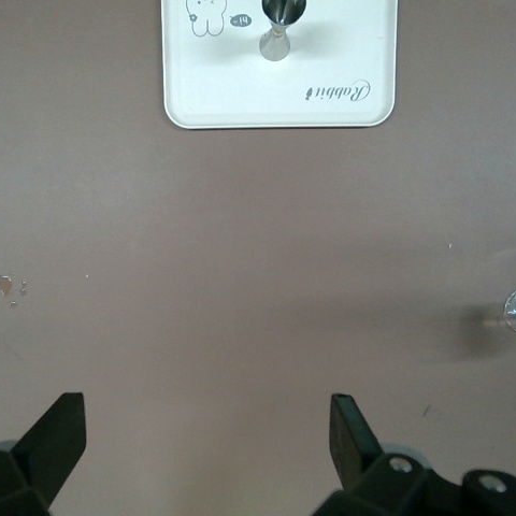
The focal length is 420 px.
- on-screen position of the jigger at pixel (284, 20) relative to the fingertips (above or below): Above
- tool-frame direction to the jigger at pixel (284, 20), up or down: Up
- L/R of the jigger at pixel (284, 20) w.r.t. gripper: Right
